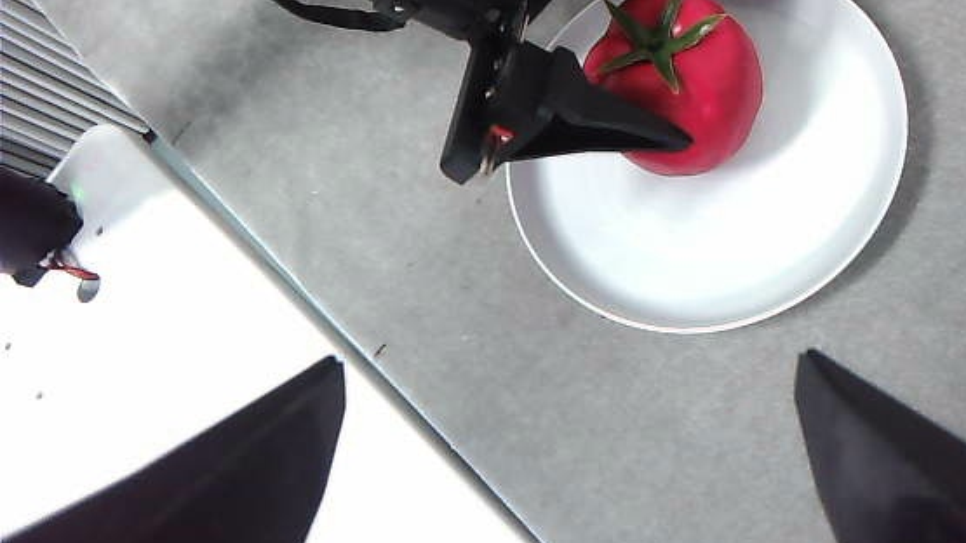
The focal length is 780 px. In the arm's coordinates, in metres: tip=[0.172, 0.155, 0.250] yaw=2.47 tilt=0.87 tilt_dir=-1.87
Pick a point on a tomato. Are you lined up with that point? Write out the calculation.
Tomato: at (681, 98)
Going straight down, the gripper lands at: (795, 479)
Offset right in the picture ≈ -0.019 m
Offset up in the picture ≈ 0.140 m
Picture right, in the arm's axes = (cos(yaw), sin(yaw)) = (cos(2.47), sin(2.47)) = (-0.783, 0.622)
Picture up, in the arm's axes = (-sin(yaw), cos(yaw)) = (-0.622, -0.783)
Move = offset right × picture right + offset up × picture up = -0.019 × (-0.783, 0.622) + 0.140 × (-0.622, -0.783) = (-0.072, -0.121) m
Goal = tip + move = (0.172, 0.155) + (-0.072, -0.121) = (0.100, 0.034) m
Length of the move = √((-0.072)² + (-0.121)²) = 0.141 m
Lined up (within 0.02 m)? 0.141 ≥ 0.02, so no
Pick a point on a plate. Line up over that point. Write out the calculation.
Plate: at (784, 244)
Going straight down, the gripper lands at: (795, 479)
Offset right in the picture ≈ 0.007 m
Offset up in the picture ≈ 0.095 m
Picture right, in the arm's axes = (cos(yaw), sin(yaw)) = (cos(2.47), sin(2.47)) = (-0.783, 0.622)
Picture up, in the arm's axes = (-sin(yaw), cos(yaw)) = (-0.622, -0.783)
Move = offset right × picture right + offset up × picture up = 0.007 × (-0.783, 0.622) + 0.095 × (-0.622, -0.783) = (-0.065, -0.070) m
Goal = tip + move = (0.172, 0.155) + (-0.065, -0.070) = (0.107, 0.085) m
Length of the move = √((-0.065)² + (-0.070)²) = 0.096 m
Lined up before moving (within 0.02 m)? 0.096 ≥ 0.02, so no
